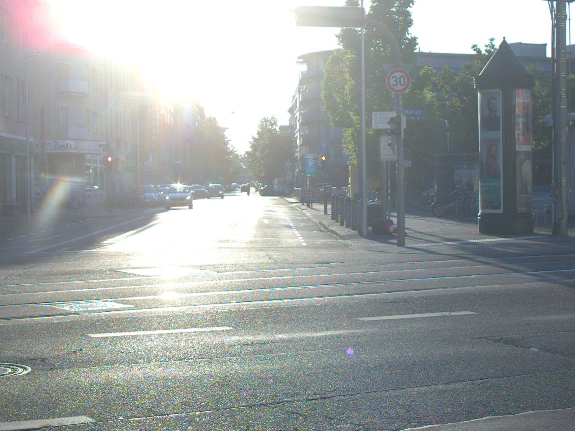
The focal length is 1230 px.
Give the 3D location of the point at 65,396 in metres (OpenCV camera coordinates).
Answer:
(-1.56, 1.27, 8.69)

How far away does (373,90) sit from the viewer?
39088mm

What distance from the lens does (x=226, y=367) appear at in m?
10.0

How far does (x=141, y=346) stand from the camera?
11.1 meters

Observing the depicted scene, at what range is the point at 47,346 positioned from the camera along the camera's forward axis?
438 inches

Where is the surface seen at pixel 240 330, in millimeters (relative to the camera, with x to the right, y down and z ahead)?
(-461, 1135, 12240)

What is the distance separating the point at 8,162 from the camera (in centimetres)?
5745

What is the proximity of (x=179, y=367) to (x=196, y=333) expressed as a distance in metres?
2.11

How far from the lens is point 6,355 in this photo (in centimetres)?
1055

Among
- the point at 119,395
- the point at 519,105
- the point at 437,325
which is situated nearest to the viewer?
the point at 119,395

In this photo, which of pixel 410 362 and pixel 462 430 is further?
pixel 410 362

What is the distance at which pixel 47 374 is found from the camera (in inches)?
380

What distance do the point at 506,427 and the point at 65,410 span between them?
2892 mm

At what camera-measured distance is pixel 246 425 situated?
7.79m

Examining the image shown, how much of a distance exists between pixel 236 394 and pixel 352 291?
7.78 m

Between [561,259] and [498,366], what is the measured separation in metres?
12.6

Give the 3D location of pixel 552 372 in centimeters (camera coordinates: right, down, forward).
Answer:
(210, 124, 979)

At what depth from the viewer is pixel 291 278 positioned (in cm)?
1851

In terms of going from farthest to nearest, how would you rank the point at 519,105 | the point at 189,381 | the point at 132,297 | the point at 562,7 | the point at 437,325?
1. the point at 519,105
2. the point at 562,7
3. the point at 132,297
4. the point at 437,325
5. the point at 189,381

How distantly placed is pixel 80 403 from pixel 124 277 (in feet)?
36.3

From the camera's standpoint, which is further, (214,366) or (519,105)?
(519,105)

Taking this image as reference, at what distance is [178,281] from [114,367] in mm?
8302
